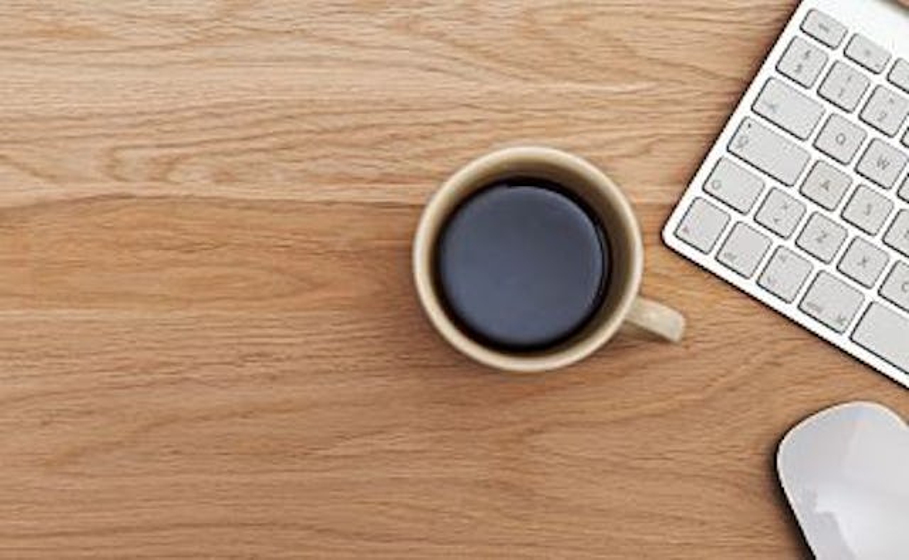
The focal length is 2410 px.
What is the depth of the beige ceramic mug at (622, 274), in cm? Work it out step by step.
Edge pixels: (424, 313), (680, 314)
True span ~ 9.7 cm
Apparent span = sqrt((680 - 424)**2 + (314 - 313)**2) = 256 px
Depth = focal length * true span / apparent span = 2410 * 9.7 / 256 = 91.3 cm
